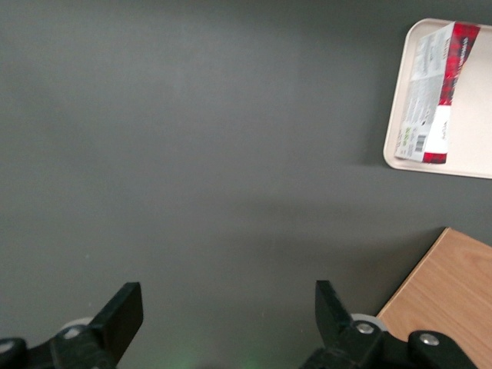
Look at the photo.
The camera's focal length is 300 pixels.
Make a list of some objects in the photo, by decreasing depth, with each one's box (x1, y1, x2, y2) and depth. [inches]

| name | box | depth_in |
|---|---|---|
| beige plastic tray | [384, 18, 492, 178] | 22.6 |
| red and white box | [394, 22, 480, 164] | 18.1 |

